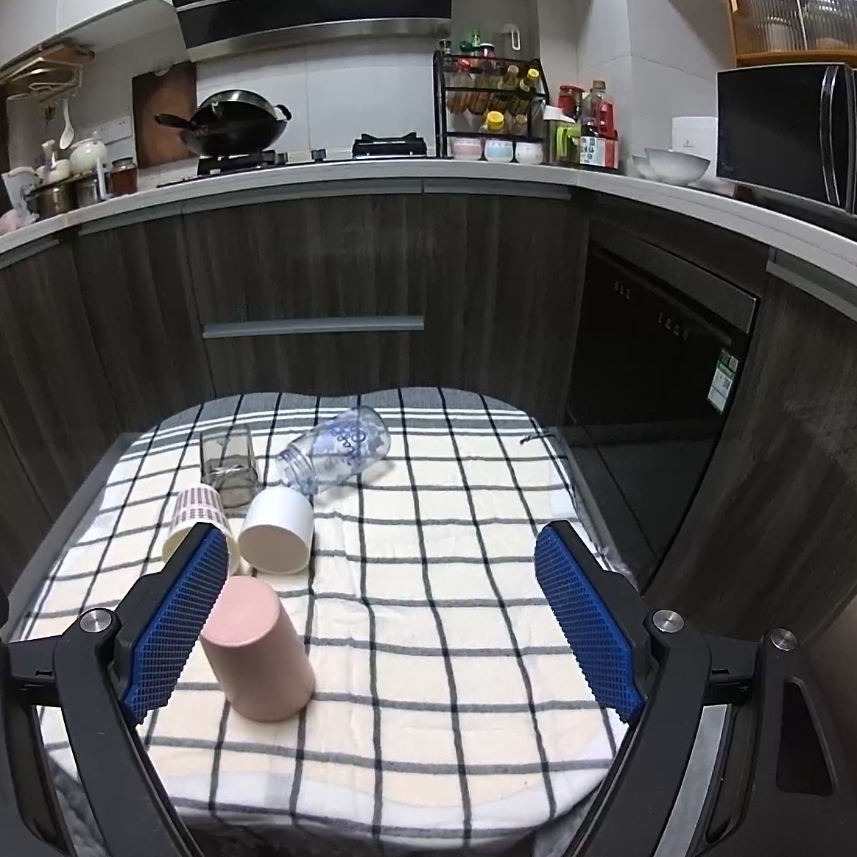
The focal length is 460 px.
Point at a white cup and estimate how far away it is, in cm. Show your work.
Pixel: (277, 526)
Edge pixels: (243, 525), (313, 534)
Size in pixels = sqrt((313 - 243)^2 + (534 - 525)^2) = 71 px
Real size: about 6.3 cm
Distance from the camera = focal length * real size / size in pixels = 460 * 6.3 / 71 = 40.8 cm
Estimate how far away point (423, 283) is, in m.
1.081
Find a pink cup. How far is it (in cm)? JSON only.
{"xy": [253, 646], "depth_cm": 23.9}
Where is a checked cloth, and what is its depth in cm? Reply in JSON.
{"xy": [453, 722], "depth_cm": 27.4}
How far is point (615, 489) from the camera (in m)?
0.892
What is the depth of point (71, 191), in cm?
128.5
